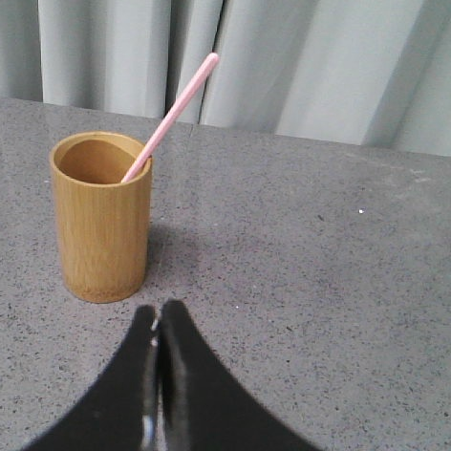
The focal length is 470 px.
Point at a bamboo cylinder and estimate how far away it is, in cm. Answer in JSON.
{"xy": [101, 212], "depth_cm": 34.6}
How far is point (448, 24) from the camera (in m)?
0.598
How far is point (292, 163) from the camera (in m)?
0.627
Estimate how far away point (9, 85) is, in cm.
73.2
